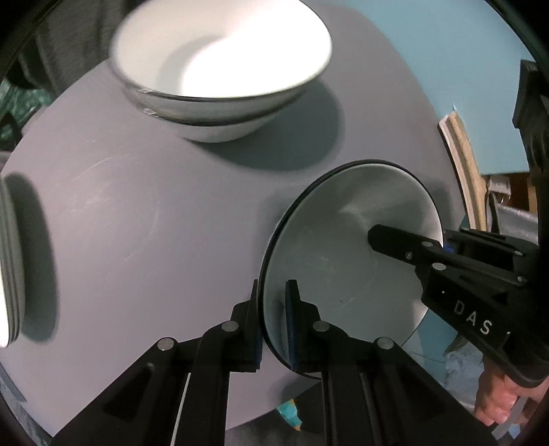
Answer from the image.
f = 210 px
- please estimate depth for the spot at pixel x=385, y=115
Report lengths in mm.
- 174 millimeters
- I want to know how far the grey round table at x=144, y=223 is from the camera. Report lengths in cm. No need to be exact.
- 12 centimeters
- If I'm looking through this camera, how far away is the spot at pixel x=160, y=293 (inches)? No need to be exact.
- 5 inches
